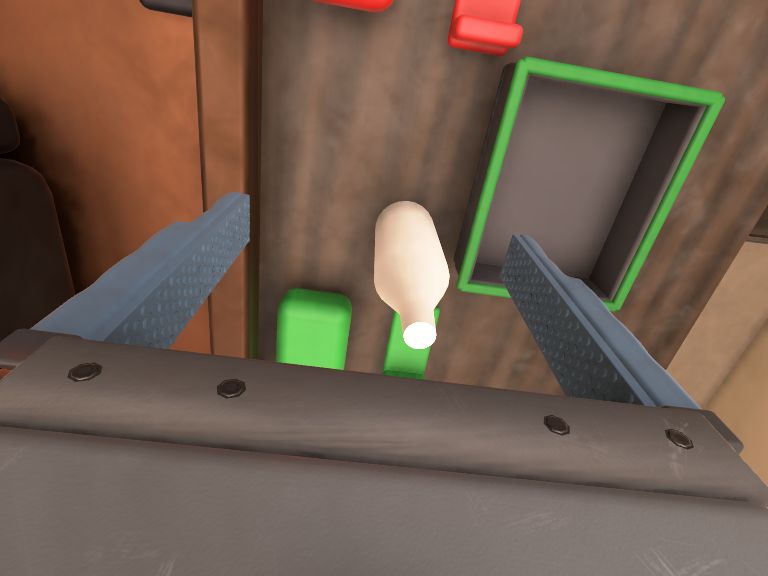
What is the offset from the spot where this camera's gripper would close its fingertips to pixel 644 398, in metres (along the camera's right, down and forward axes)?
(0.068, 0.054, -0.102)

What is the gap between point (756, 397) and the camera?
4.987 ft

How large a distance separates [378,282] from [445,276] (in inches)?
2.37

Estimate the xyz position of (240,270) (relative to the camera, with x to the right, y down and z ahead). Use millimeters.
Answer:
(-148, -18, 426)

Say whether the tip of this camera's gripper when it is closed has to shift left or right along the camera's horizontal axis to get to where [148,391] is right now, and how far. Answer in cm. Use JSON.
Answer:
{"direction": "left", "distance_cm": 3.7}

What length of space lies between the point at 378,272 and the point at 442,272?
57 millimetres

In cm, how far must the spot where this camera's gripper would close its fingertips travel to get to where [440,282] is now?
15.9

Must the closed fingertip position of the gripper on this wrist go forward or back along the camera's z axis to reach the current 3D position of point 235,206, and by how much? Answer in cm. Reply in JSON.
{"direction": "back", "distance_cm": 2.8}

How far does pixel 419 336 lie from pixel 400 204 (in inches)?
8.32

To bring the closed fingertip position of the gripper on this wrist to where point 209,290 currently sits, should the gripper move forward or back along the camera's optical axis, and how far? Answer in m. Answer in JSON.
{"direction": "back", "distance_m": 0.049}

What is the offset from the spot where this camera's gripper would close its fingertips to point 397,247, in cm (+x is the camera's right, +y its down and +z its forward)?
(1.4, -1.0, 15.9)

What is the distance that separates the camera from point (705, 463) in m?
0.07

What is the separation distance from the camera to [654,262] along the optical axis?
0.52 meters

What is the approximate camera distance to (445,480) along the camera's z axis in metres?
0.06

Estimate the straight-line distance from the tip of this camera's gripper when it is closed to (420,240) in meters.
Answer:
0.17

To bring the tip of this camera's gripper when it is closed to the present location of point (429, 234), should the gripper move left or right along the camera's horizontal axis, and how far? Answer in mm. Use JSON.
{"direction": "right", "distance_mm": 46}

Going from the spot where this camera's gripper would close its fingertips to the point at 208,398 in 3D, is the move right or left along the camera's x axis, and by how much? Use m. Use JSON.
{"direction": "left", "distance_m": 0.027}

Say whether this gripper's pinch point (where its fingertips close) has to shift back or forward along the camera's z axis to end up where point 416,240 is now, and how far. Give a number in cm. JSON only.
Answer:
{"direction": "forward", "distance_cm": 16.6}

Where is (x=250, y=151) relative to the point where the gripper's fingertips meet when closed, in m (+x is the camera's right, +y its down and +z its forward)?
(-0.120, -0.099, 0.171)

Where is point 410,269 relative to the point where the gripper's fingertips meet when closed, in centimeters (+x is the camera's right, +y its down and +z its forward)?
(2.4, 1.0, 14.0)
